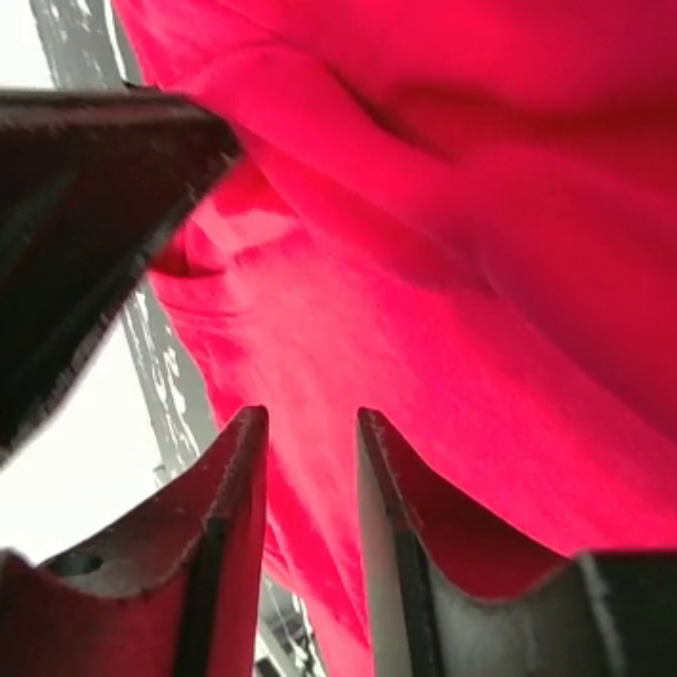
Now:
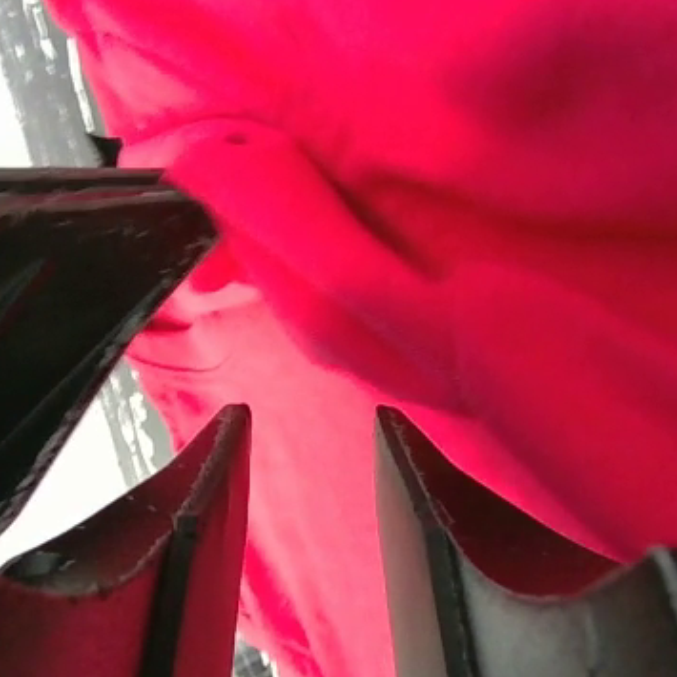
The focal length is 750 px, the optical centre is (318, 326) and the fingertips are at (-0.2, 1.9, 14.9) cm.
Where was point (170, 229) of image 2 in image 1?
[196, 146]
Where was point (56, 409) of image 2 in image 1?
[90, 315]
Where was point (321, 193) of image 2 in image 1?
[351, 111]
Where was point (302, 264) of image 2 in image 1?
[331, 170]
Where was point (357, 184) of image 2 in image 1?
[387, 99]
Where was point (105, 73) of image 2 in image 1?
[142, 16]
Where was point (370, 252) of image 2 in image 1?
[400, 160]
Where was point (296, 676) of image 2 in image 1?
[327, 614]
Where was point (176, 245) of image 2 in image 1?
[201, 161]
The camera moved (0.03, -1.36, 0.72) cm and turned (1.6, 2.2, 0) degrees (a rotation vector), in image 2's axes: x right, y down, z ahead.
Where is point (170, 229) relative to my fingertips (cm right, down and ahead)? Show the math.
Match in image 1: (196, 146)
Lens distortion: small
Corrected for the turn = (196, 146) rotated by (-1.6, -2.2, 0) degrees = (167, 167)
Disparity in y = 167 - 229 = -62 px
Pixels from centre = 167 - 326 = -159 px
Depth = (focal length * move down - pixels from centre * move ahead) / disparity = (750 * (-1.36) - (-159) * 0.72) / (-62) = (-1020 - (-114.48)) / (-62) = -905.52 / (-62) = 14.6 cm
Right of the camera = (x - centre x) * depth / focal length = (170 - 318) * 14.6 / 750 = -2.9 cm
Down from the camera = (y - centre y) * depth / focal length = (229 - 326) * 14.6 / 750 = -1.9 cm
From the fingertips = (right, down, depth) - fingertips = (-2.9, -1.9, 14.6) - (-0.2, 1.9, 14.9) = (-2.7, -3.8, -0.3) cm
Would closing now pinch that exact spot? no
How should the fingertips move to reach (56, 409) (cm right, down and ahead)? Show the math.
Match in image 1: (90, 315)
Lens distortion: small
Corrected for the turn = (90, 315) rotated by (-1.6, -2.2, 0) degrees = (58, 336)
Disparity in y = 336 - 409 = -73 px
Pixels from centre = 336 - 326 = 10 px
Depth = (focal length * move down - pixels from centre * move ahead) / disparity = (750 * (-1.36) - 10 * 0.72) / (-73) = (-1020 - 7.2) / (-73) = -1027.2 / (-73) = 14.1 cm
Right of the camera = (x - centre x) * depth / focal length = (56 - 318) * 14.1 / 750 = -4.9 cm
Down from the camera = (y - centre y) * depth / focal length = (409 - 326) * 14.1 / 750 = 1.6 cm
From the fingertips = (right, down, depth) - fingertips = (-4.9, 1.6, 14.1) - (-0.2, 1.9, 14.9) = (-4.7, -0.3, -0.8) cm
Would closing now pinch that exact spot? maybe
